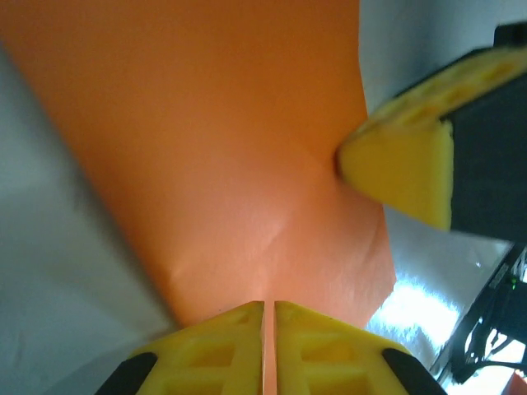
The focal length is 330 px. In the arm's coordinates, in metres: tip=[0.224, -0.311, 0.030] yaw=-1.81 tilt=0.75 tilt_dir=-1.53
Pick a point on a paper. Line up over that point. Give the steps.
Paper: pixel (230, 148)
Spot straight below the gripper: (242, 299)
Error right in the picture ≈ -0.002 m
Error up in the picture ≈ 0.048 m
Picture right, in the arm's axes = (cos(yaw), sin(yaw)) = (cos(-1.81), sin(-1.81)) = (-0.237, -0.972)
Picture up, in the arm's axes = (-sin(yaw), cos(yaw)) = (0.972, -0.237)
Move = error right × picture right + error up × picture up = -0.002 × (-0.237, -0.972) + 0.048 × (0.972, -0.237) = (0.047, -0.009) m
Goal = tip + move = (0.224, -0.311) + (0.047, -0.009) = (0.271, -0.320) m
Length of the move = √(0.047² + (-0.009)²) = 0.048 m
Lined up to begin with (within 0.02 m)? 0.048 ≥ 0.02, so no
